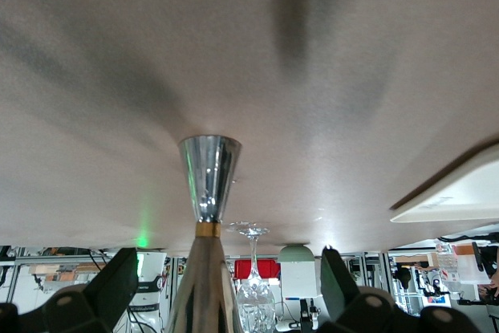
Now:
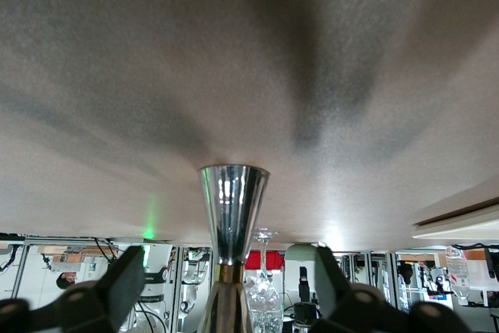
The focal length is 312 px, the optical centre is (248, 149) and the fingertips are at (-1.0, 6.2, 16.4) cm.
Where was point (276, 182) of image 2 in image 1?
[255, 157]
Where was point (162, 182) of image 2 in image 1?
[148, 161]
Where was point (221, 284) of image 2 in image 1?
[201, 239]
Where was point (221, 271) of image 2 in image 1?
[200, 227]
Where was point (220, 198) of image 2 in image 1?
[198, 166]
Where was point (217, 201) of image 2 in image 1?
[196, 169]
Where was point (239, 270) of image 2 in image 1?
[216, 227]
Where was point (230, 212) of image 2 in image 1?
[208, 178]
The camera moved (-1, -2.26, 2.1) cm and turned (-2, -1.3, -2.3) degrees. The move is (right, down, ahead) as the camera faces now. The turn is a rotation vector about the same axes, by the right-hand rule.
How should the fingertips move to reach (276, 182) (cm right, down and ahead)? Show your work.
Match in image 1: (255, 157)
Lens distortion: small
With the camera's turn undone = (255, 157) rotated by (2, 1.3, 2.3) degrees = (262, 147)
Parallax in y = 147 − 182 = -35 px
Pixels from centre = 147 − 149 = -2 px
Depth = (focal length × move down − pixels from centre × move ahead) ÷ parallax = (312 × (-2.26) − (-2) × 2.1) ÷ (-35) = (-705.12 − (-4.2)) ÷ (-35) = -700.92 ÷ (-35) = 20.0 cm
Right of the camera = (x − centre x) × depth ÷ focal length = (276 − 248) × 20.0 ÷ 312 = 1.8 cm
Down from the camera = (y − centre y) × depth ÷ focal length = (182 − 149) × 20.0 ÷ 312 = 2.1 cm
From the fingertips = (right, down, depth) − fingertips = (1.8, 2.1, 20.0) − (-1.0, 6.2, 16.4) = (2.8, -4.1, 3.6) cm
Between the fingers? no
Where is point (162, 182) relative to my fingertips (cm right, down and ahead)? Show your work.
Match in image 1: (148, 161)
Lens distortion: small
With the camera's turn undone = (148, 161) rotated by (2, 1.3, 2.3) degrees = (156, 146)
Parallax in y = 146 − 182 = -36 px
Pixels from centre = 146 − 149 = -3 px
Depth = (focal length × move down − pixels from centre × move ahead) ÷ parallax = (312 × (-2.26) − (-3) × 2.1) ÷ (-36) = (-705.12 − (-6.3)) ÷ (-36) = -698.82 ÷ (-36) = 19.4 cm
Right of the camera = (x − centre x) × depth ÷ focal length = (162 − 248) × 19.4 ÷ 312 = -5.3 cm
Down from the camera = (y − centre y) × depth ÷ focal length = (182 − 149) × 19.4 ÷ 312 = 2.1 cm
From the fingertips = (right, down, depth) − fingertips = (-5.3, 2.1, 19.4) − (-1.0, 6.2, 16.4) = (-4.3, -4.1, 3.0) cm
Between the fingers? no
